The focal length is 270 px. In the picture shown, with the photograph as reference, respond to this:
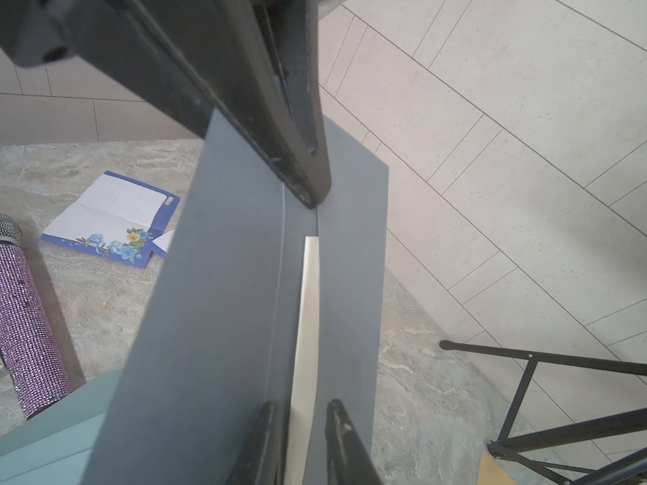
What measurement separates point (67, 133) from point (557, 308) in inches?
36.10

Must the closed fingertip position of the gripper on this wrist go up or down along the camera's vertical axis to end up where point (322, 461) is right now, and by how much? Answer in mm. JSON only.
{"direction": "down", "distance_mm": 19}

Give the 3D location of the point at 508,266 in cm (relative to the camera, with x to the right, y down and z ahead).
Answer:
(32.7, 4.3, 51.3)

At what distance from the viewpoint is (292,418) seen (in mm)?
84

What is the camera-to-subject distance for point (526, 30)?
426mm

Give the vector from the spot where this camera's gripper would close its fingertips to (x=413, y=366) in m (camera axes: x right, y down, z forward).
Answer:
(0.172, 0.159, 0.414)

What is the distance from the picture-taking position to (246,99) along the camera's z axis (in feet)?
0.229

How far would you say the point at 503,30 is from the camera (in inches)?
17.34

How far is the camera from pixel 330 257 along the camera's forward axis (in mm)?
114

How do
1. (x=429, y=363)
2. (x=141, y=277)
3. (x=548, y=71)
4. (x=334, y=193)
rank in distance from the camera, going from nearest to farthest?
(x=334, y=193) → (x=141, y=277) → (x=548, y=71) → (x=429, y=363)

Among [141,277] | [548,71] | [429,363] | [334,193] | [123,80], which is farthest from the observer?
[429,363]

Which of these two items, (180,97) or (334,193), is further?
(334,193)

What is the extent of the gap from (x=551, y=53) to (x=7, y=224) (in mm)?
731

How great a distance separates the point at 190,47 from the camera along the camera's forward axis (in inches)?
2.38

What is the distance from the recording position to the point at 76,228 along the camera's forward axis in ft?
1.182

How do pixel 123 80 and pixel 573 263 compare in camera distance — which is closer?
pixel 123 80

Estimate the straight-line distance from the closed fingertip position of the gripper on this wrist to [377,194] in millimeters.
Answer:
107

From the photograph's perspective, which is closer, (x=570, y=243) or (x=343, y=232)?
(x=343, y=232)

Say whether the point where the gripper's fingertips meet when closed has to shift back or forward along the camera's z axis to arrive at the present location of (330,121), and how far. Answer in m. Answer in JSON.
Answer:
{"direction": "forward", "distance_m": 0.035}

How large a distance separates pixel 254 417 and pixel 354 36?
25.97 inches

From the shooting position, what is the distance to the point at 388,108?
0.567 m

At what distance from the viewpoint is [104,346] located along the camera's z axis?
11.69 inches

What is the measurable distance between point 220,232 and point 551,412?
27.78 inches

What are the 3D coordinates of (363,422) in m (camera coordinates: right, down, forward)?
(0.018, 0.075, 0.120)

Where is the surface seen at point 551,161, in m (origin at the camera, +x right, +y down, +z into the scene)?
(0.339, -0.112, 0.446)

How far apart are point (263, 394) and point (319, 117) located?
0.086 meters
